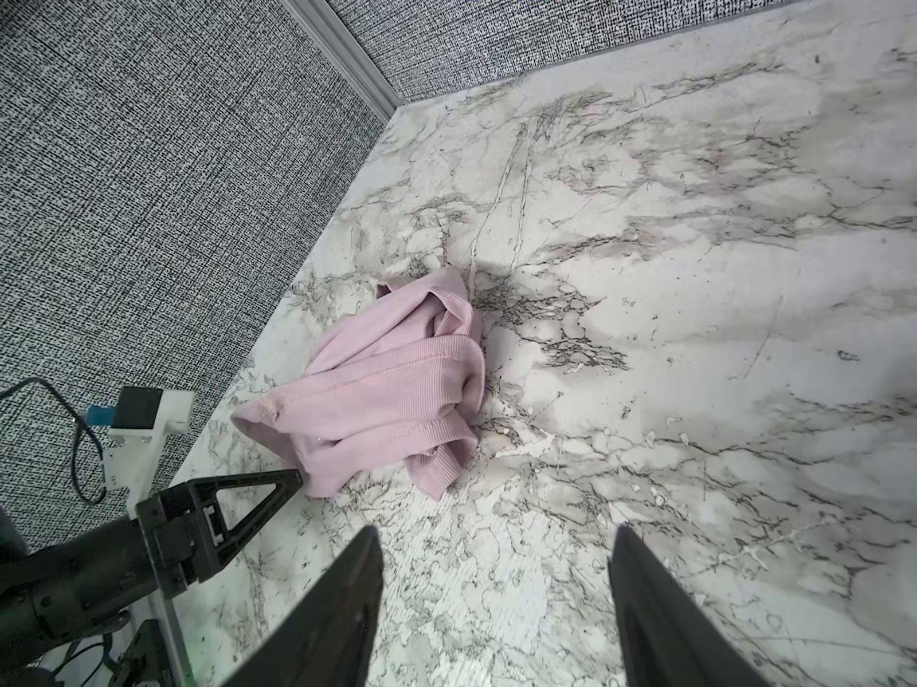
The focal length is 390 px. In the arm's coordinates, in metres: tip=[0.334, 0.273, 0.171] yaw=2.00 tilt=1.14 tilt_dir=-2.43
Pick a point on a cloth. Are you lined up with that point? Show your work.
Cloth: at (393, 392)
Where the gripper would land if lowered straight down: (647, 578)
Error right in the image ≈ -0.147 m
Error up in the image ≈ 0.114 m
Image right, in the arm's axes = (cos(yaw), sin(yaw)) = (cos(2.00), sin(2.00)) = (-0.416, 0.909)
Image up, in the arm's axes = (-sin(yaw), cos(yaw)) = (-0.909, -0.416)
Move = error right · image right + error up · image up = -0.147 · (-0.416, 0.909) + 0.114 · (-0.909, -0.416) = (-0.042, -0.181) m
New position = tip + move = (0.334, 0.273) + (-0.042, -0.181) = (0.292, 0.092) m
Distance to move = √((-0.042)² + (-0.181)²) = 0.186 m
Lined up (within 0.02 m)? 0.186 ≥ 0.02, so no
